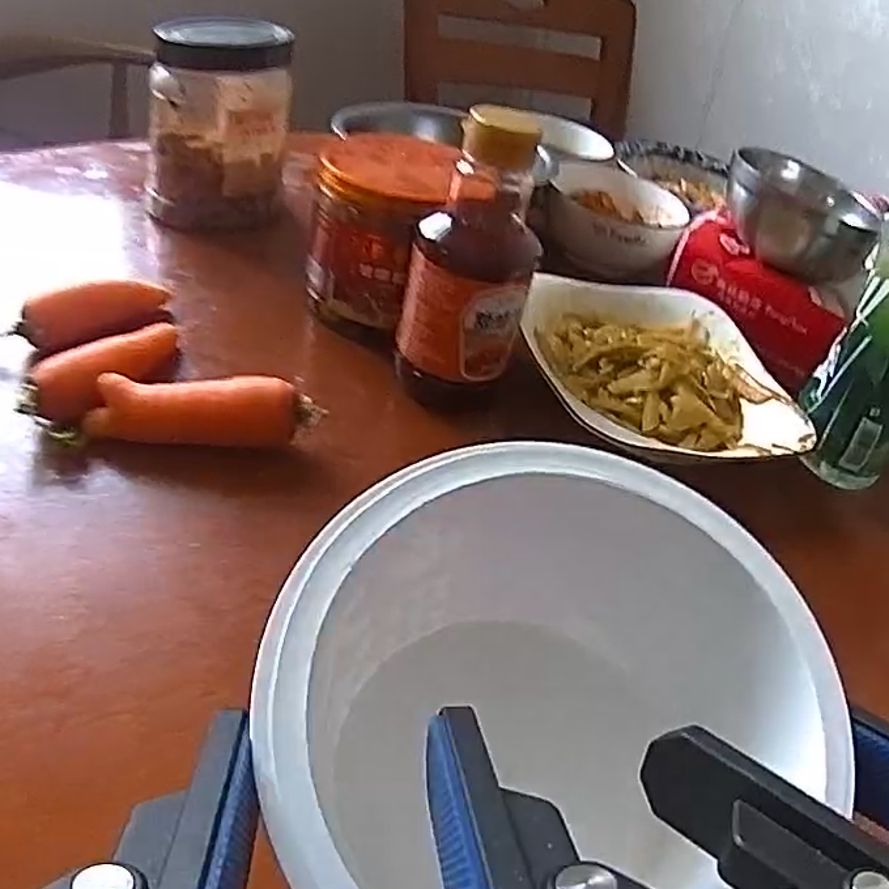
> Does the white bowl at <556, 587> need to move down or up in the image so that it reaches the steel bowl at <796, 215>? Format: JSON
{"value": "up"}
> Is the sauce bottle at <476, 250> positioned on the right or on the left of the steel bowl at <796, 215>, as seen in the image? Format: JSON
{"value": "left"}
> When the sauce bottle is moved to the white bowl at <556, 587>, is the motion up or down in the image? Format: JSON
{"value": "down"}
